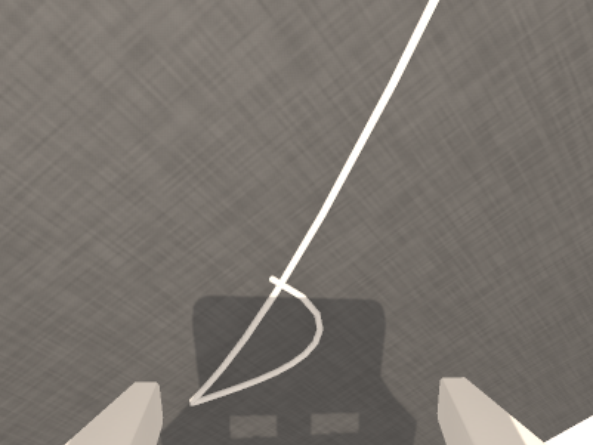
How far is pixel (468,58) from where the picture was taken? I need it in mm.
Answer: 213 mm
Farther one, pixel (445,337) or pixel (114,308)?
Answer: pixel (445,337)
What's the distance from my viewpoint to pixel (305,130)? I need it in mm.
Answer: 214 mm
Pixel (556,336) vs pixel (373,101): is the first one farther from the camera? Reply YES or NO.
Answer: YES
